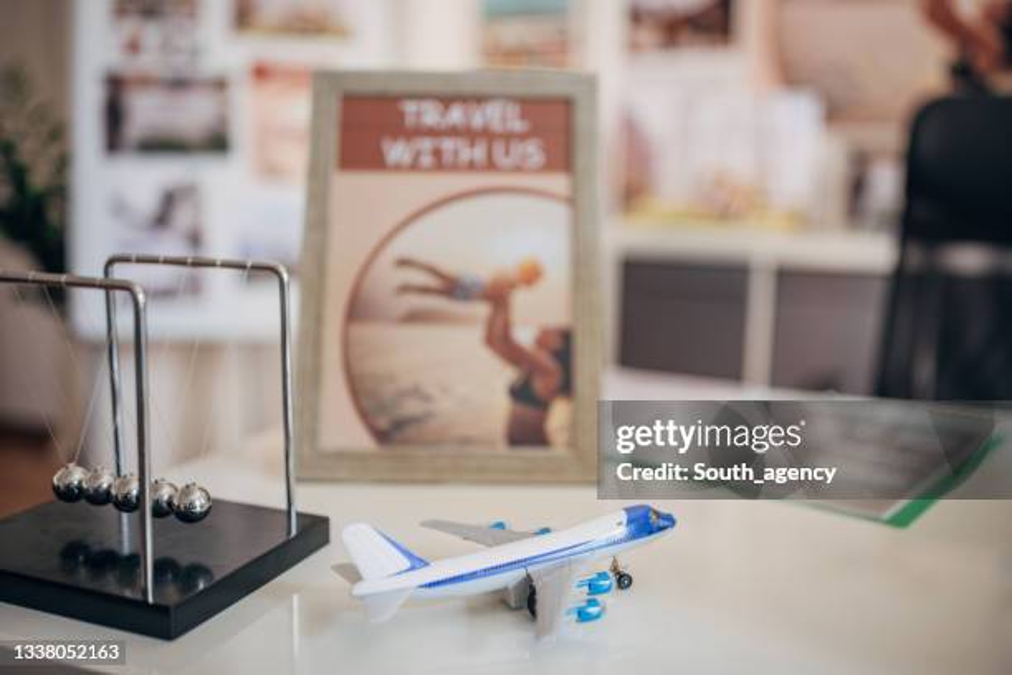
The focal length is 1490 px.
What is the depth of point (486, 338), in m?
0.941
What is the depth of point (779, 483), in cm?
88.0
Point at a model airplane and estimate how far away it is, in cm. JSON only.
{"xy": [503, 564], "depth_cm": 73.4}
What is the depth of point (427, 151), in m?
0.963
